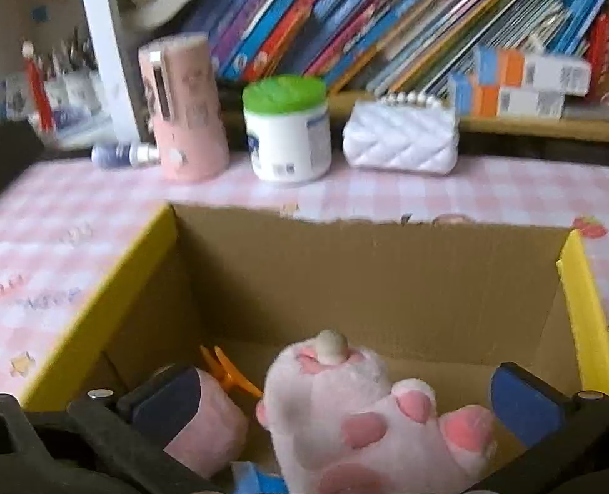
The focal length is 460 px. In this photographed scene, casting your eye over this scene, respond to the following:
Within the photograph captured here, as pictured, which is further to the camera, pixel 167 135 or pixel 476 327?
pixel 167 135

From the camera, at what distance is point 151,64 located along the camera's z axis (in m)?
0.468

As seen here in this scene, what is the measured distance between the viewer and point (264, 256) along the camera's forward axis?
0.284m

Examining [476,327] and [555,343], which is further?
[476,327]

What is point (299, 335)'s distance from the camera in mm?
320

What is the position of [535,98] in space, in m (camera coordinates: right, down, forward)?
(0.288, -0.190, 0.520)

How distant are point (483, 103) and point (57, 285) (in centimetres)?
53.1

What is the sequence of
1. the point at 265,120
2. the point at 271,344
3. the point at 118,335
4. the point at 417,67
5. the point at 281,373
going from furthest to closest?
the point at 417,67
the point at 265,120
the point at 271,344
the point at 118,335
the point at 281,373

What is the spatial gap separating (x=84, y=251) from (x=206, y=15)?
1.199 feet

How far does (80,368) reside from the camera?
20.3cm

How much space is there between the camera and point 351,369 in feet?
0.619

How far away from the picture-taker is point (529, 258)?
0.780ft

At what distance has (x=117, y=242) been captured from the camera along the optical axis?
18.52 inches

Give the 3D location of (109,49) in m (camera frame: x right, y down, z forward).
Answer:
(-0.264, -0.263, 0.549)

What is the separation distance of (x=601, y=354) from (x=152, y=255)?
239 mm

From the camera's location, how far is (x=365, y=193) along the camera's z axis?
0.494m

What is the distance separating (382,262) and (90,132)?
684mm

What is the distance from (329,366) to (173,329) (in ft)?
0.454

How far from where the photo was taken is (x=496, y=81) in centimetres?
51.7

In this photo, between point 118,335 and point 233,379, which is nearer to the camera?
point 118,335

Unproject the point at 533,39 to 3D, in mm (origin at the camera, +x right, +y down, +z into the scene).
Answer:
(297, -278, 521)

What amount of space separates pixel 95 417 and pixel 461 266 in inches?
8.51

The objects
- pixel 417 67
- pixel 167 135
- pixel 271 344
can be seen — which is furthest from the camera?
pixel 417 67
